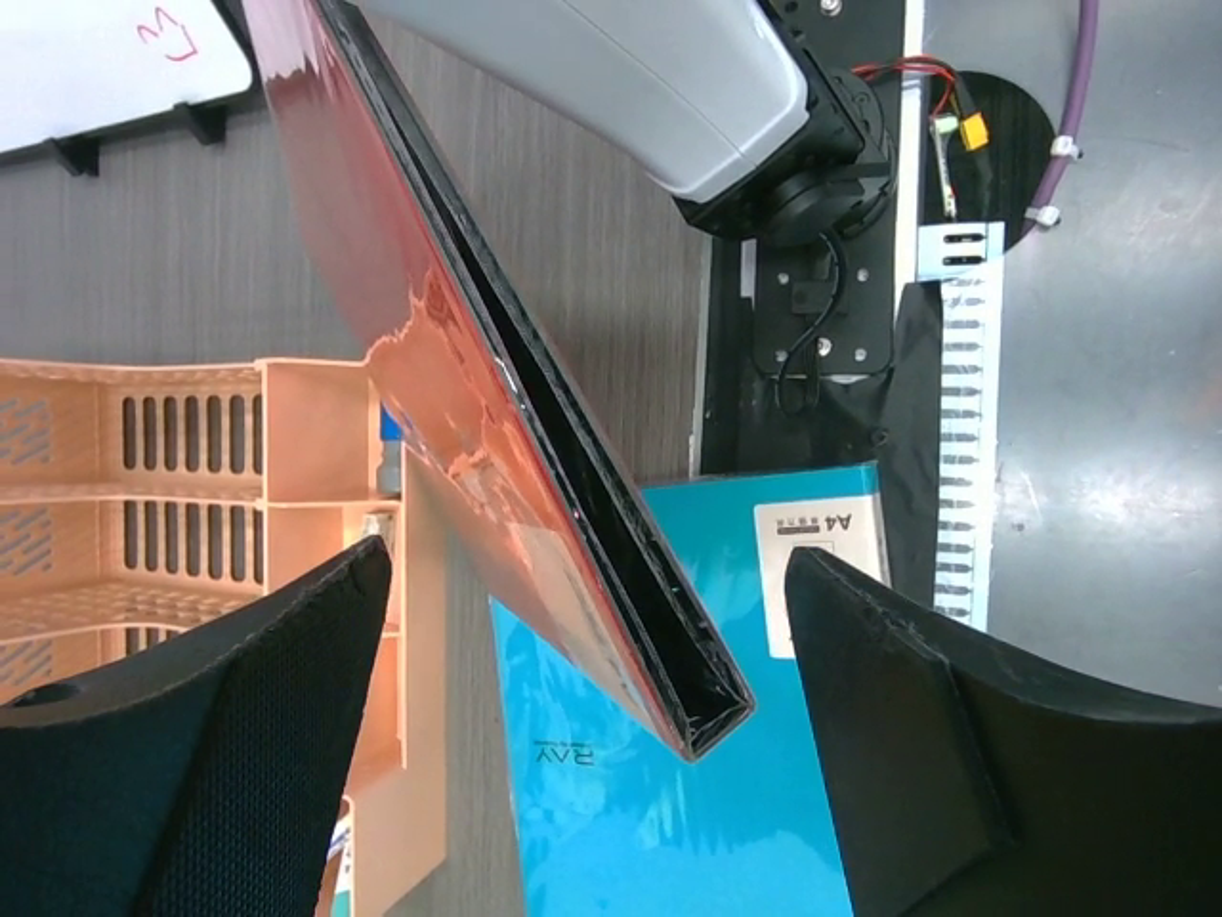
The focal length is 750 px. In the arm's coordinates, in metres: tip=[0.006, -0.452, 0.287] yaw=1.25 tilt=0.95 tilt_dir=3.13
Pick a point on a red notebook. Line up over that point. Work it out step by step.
Red notebook: pixel (600, 539)
Where the gripper would land: (610, 550)
Offset right in the image ≈ -0.004 m
Offset up in the image ≈ 0.002 m
Image right, in the arm's axes = (cos(yaw), sin(yaw)) = (cos(1.25), sin(1.25)) = (0.315, 0.949)
Image up, in the arm's axes = (-sin(yaw), cos(yaw)) = (-0.949, 0.315)
Move = offset right * image right + offset up * image up = -0.004 * (0.315, 0.949) + 0.002 * (-0.949, 0.315) = (-0.003, -0.003) m
Goal = tip + move = (0.006, -0.452) + (-0.003, -0.003) = (0.003, -0.455) m
Distance to move = sqrt((-0.003)^2 + (-0.003)^2) = 0.004 m
Already lined up (within 0.02 m)? 0.004 < 0.02, so yes
